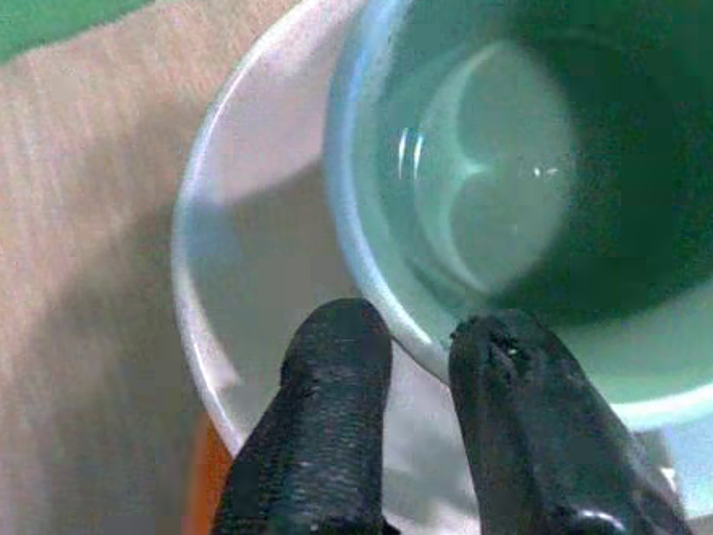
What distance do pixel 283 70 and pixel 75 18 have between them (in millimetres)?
102

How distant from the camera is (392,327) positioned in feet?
0.388

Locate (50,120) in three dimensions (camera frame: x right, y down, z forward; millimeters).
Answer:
(-112, -54, 242)

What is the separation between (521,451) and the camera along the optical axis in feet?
0.216

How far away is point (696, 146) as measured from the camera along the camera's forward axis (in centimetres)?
15.7

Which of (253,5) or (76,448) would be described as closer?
(76,448)

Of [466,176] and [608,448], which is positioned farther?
[466,176]

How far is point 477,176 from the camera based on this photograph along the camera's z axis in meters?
0.173

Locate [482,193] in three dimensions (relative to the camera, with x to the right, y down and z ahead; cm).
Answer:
(3.3, -1.9, 17.3)

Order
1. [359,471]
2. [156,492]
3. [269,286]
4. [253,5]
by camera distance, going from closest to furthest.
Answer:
[359,471], [269,286], [156,492], [253,5]

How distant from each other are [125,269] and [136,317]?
0.018m

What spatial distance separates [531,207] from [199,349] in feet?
0.302

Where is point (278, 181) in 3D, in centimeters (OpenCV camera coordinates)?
(-1.9, -2.1, 16.4)

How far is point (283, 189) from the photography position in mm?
164

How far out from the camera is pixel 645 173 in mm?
165

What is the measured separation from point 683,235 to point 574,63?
0.050 m

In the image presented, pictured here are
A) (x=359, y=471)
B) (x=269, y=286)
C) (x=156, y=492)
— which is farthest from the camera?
(x=156, y=492)

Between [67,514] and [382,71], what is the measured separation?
6.10 inches

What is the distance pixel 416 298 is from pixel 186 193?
58 mm

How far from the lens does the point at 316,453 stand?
6.4 cm

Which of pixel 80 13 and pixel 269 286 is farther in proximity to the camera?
pixel 80 13

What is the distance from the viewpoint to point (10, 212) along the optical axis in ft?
0.751

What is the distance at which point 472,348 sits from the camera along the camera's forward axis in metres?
0.088
